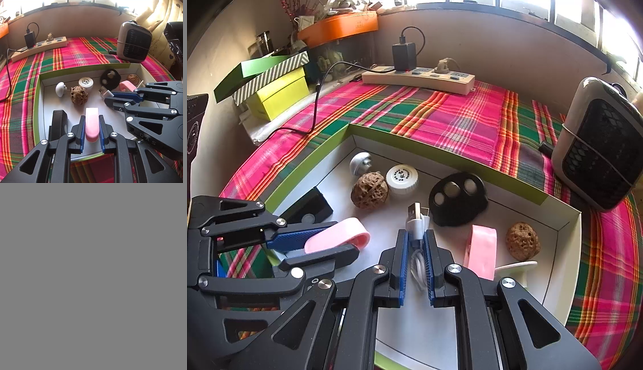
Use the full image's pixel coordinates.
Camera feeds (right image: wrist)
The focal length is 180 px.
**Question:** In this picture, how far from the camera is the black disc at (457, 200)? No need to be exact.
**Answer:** 12 centimeters.

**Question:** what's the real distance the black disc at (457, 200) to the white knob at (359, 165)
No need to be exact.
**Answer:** 9 centimeters.

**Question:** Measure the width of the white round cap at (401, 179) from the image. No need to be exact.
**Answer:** 3 centimeters.

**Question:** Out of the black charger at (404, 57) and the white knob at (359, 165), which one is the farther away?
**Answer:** The black charger.

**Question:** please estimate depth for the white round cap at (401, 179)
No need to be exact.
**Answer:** 14 centimeters.

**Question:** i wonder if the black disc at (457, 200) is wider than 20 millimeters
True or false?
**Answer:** True.

